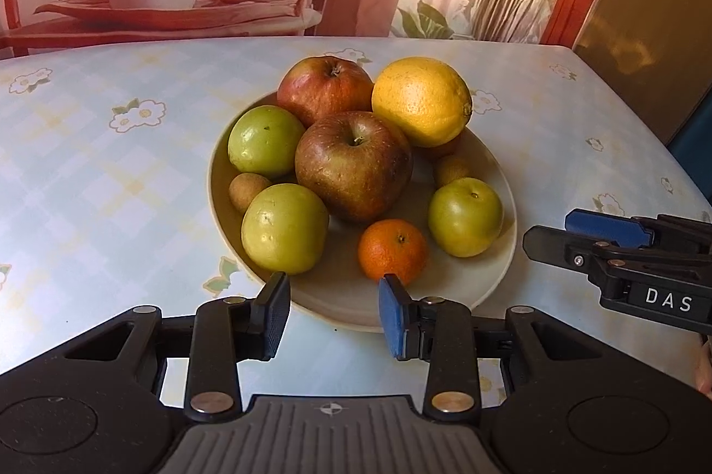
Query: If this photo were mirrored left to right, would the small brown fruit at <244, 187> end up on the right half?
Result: yes
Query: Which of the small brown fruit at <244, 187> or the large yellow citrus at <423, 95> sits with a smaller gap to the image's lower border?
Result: the small brown fruit
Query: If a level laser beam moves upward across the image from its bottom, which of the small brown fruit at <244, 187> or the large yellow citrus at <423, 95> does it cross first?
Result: the small brown fruit
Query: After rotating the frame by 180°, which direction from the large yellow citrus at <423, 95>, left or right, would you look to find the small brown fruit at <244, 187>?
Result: right
